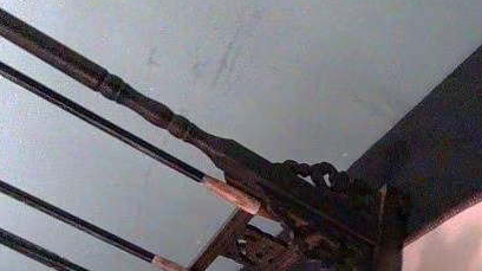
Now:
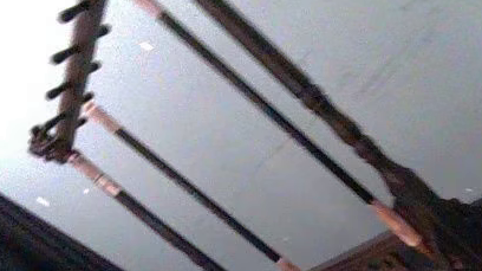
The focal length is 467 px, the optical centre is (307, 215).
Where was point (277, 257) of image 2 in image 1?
[151, 256]
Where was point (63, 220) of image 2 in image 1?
out of view
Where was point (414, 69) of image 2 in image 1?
[254, 46]
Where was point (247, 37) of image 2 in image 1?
[24, 38]
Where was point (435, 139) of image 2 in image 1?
[297, 111]
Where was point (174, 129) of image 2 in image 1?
[54, 154]
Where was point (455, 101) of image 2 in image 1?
[302, 70]
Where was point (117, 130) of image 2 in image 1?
out of view
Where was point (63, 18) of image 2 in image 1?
out of view
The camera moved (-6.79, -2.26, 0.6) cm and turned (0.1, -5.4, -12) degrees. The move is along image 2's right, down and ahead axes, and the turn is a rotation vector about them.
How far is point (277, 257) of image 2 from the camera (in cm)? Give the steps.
Match in image 1: (151, 256)
Lens distortion: small
Without the rotation = (151, 256) rotated by (-0.1, 5.4, 12) degrees = (193, 228)
Disparity in x = 193 - 277 = -84 px
Pixels from centre = 193 - 307 = -114 px
Depth = (focal length * move right - pixels from centre * move ahead) / disparity = (467 * (-6.79) - (-114) * 0.6) / (-84) = (-3170.93 - (-68.4)) / (-84) = -3102.53 / (-84) = 36.9 cm
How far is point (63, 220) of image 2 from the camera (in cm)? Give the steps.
Match in image 1: out of view, so can't triangulate
Depth ≈ 101.2 cm
